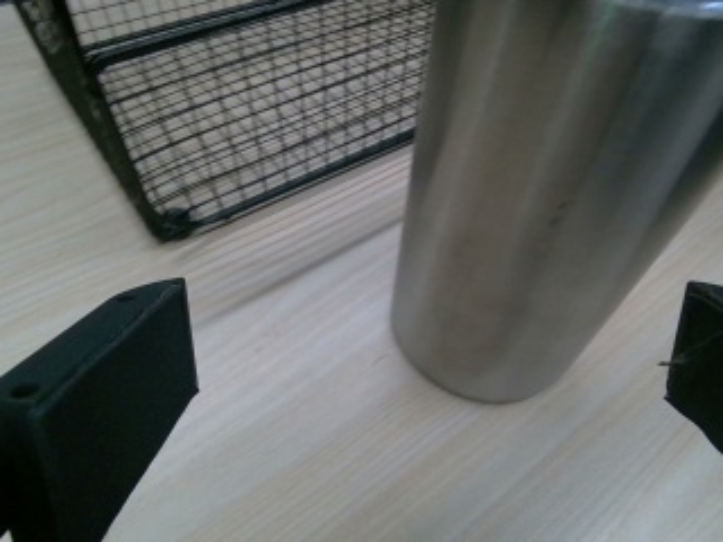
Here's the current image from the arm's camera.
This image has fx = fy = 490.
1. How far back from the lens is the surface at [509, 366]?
Approx. 7.1 in
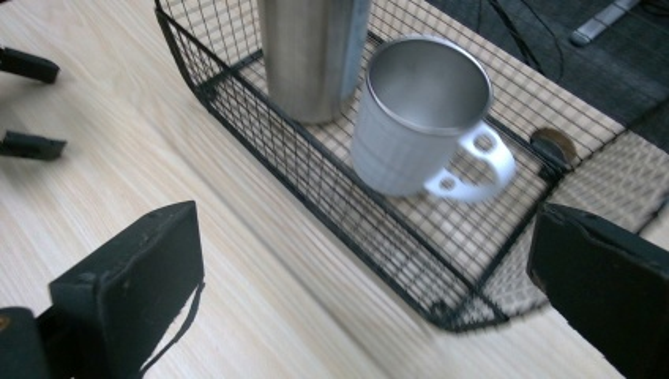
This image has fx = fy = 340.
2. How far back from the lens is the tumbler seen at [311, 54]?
Approx. 10.0 in
